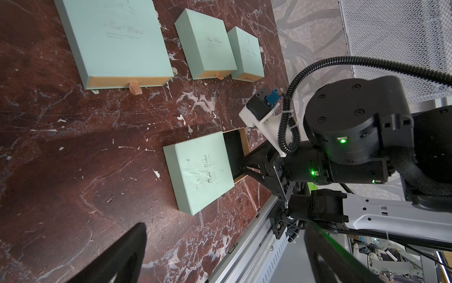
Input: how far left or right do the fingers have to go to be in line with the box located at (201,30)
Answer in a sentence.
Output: Relative to the jaws, the side-to-side position of the box located at (201,30) is 38 millimeters left.
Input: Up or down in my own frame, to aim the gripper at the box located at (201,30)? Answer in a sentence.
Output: For pointing at the box located at (201,30), the required vertical shift in the tool frame is up.
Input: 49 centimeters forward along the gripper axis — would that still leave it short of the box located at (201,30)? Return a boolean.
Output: False
